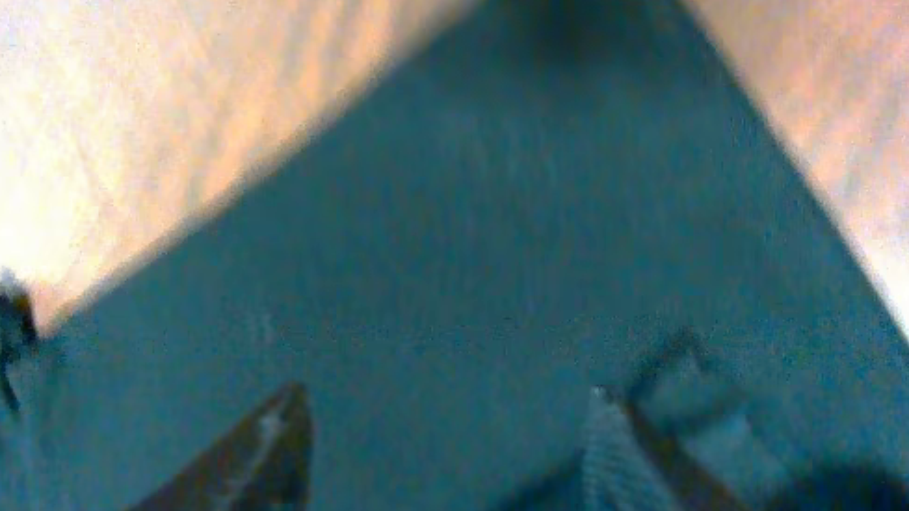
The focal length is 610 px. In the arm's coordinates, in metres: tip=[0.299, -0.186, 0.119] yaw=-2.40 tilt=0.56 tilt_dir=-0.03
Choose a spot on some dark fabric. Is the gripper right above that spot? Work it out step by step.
Dark fabric: at (549, 216)
Where the gripper would land: (600, 293)
Gap right in the picture ≈ -0.020 m
Gap up in the picture ≈ 0.026 m
Picture right, in the arm's axes = (cos(yaw), sin(yaw)) = (cos(-2.40), sin(-2.40)) = (-0.737, -0.675)
Picture up, in the arm's axes = (-sin(yaw), cos(yaw)) = (0.675, -0.737)
Move = gap right × picture right + gap up × picture up = -0.020 × (-0.737, -0.675) + 0.026 × (0.675, -0.737) = (0.032, -0.006) m
Goal = tip + move = (0.299, -0.186) + (0.032, -0.006) = (0.331, -0.192) m
Distance to move = √(0.032² + (-0.006)²) = 0.033 m
Lined up (within 0.02 m)? 0.033 ≥ 0.02, so no
